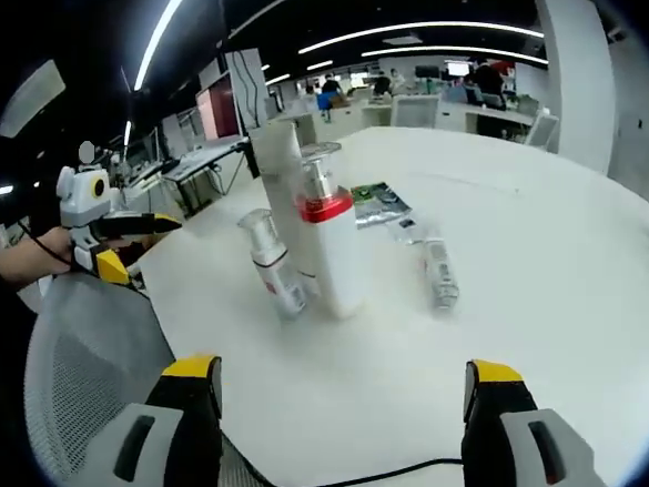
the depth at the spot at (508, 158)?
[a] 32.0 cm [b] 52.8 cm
b
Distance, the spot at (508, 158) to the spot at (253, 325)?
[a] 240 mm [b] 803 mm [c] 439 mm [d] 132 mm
b
